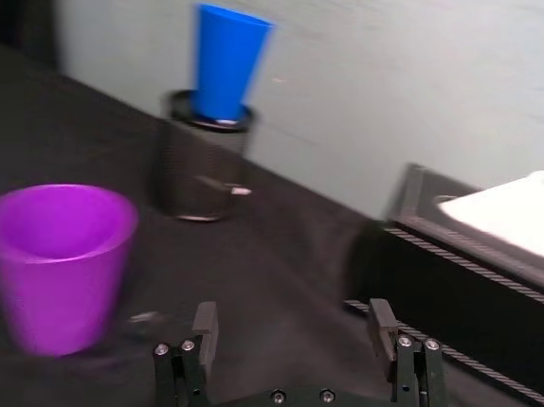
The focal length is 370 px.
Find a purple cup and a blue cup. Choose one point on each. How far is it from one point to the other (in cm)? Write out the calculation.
Purple cup: at (54, 241), depth ≈ 21.2 cm
Blue cup: at (231, 38), depth ≈ 27.6 cm
Gap across the image ≈ 17.1 cm
Depth gap = 27.6 − 21.2 = 6.4 cm
Distance = √(gap across the image² + depth gap²) = √(17.1² + 6.4²) = 18.3 cm
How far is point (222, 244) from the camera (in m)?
0.325
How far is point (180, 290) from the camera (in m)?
0.270
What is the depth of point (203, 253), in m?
0.311
